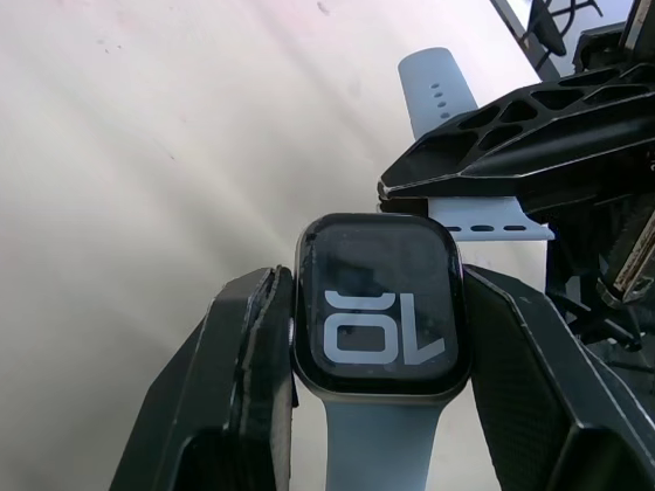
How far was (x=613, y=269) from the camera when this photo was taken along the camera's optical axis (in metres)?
0.14

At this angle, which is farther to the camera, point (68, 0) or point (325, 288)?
point (68, 0)

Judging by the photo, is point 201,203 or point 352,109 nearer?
point 201,203

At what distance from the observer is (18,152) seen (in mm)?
118

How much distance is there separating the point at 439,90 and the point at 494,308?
0.09 m

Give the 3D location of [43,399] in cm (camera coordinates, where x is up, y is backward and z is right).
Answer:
(-3.4, -10.3, -6.3)

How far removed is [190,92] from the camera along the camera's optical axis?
0.16 metres

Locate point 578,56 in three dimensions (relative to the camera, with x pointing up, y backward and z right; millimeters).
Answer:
(56, -136, 75)

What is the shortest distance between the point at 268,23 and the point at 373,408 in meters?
0.18

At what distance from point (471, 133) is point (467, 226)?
0.079 feet

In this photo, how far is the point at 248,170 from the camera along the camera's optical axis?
0.17 metres

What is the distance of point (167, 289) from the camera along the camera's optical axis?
131 mm

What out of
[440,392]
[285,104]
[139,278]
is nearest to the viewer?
[440,392]

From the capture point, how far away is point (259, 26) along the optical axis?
199mm

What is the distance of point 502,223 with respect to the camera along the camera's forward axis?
100mm

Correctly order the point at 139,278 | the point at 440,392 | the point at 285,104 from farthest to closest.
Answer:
the point at 285,104
the point at 139,278
the point at 440,392

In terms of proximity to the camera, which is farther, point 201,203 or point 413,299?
point 201,203

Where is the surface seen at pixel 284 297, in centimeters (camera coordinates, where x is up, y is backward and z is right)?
(-1.0, -8.8, -0.8)

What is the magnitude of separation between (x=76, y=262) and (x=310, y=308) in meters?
0.07

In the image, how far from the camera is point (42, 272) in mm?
111

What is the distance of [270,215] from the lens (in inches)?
6.53

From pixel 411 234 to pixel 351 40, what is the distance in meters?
0.18

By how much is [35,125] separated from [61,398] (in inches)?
2.80
